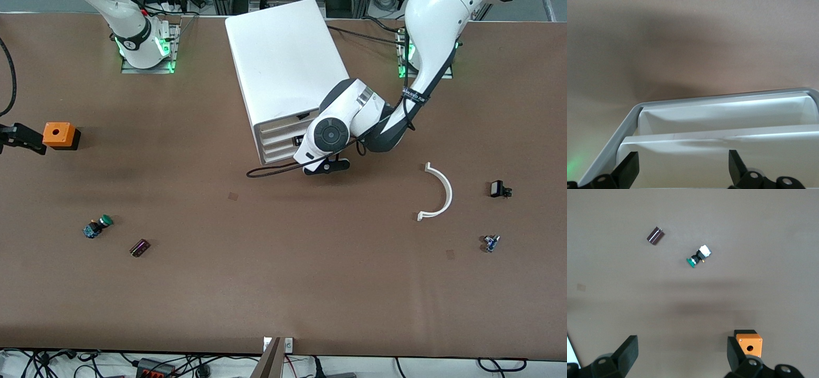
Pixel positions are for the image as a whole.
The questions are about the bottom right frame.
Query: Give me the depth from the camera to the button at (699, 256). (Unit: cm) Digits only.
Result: 48.4
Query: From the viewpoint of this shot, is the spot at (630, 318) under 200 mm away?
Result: No
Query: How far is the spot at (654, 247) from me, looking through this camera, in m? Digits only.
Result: 0.503
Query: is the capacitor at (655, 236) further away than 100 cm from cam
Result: No
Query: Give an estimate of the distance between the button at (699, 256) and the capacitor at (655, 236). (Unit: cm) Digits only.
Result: 14.9
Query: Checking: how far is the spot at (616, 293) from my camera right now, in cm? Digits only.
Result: 53.2
